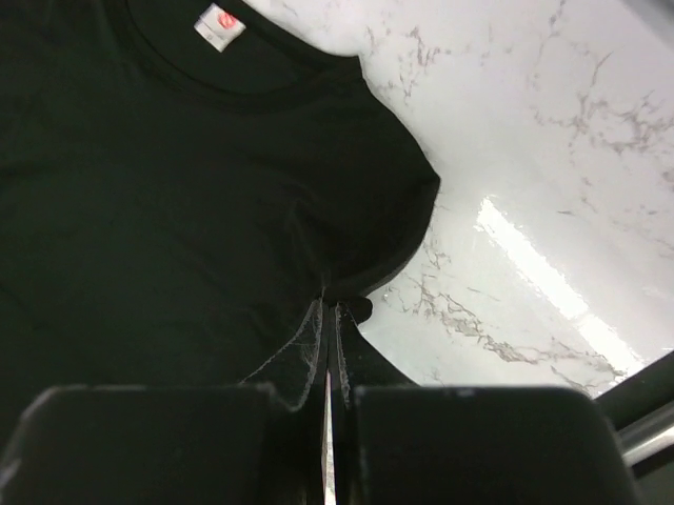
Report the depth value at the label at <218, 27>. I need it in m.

About 0.293 m

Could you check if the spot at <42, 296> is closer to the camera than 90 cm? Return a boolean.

True

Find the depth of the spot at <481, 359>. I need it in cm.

About 27.7 cm

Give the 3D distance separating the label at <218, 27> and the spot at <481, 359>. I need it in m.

About 0.297 m

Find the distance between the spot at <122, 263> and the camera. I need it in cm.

About 34.3 cm

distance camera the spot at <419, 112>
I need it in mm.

About 265 mm

